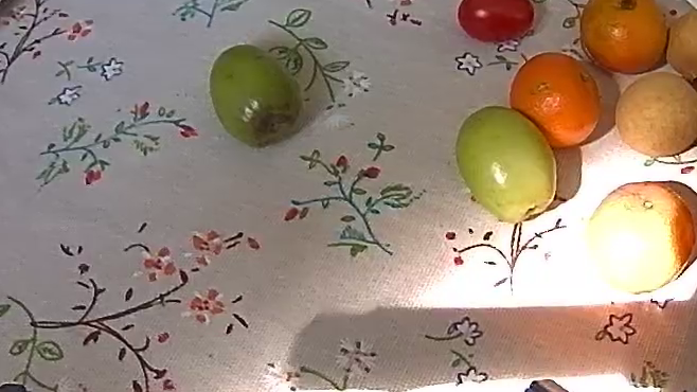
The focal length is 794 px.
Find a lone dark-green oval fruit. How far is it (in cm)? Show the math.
Location: (258, 92)
Opposite edges: (237, 45), (272, 142)
Apparent span = sqrt((272 - 237)^2 + (142 - 45)^2) = 103 px
Actual span: about 3.3 cm
Distance from the camera = focal length * actual span / apparent span = 794 * 3.3 / 103 = 25.4 cm
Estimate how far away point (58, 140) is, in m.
0.27
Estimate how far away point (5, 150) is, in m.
0.27
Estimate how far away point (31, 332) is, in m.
0.23
